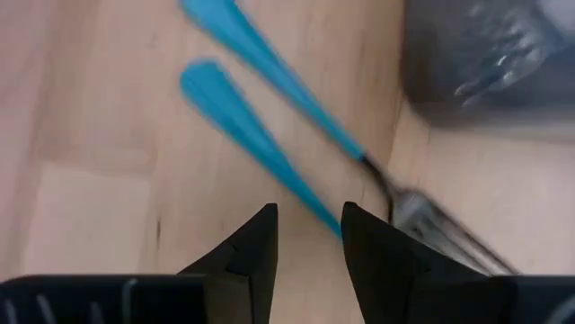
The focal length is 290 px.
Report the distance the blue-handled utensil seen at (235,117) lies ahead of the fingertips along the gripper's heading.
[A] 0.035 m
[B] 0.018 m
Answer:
[B]
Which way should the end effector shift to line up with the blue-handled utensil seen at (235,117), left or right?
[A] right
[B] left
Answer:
[B]
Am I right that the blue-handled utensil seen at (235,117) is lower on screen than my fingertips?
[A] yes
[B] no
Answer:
[B]
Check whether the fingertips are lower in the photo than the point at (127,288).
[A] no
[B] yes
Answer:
[A]
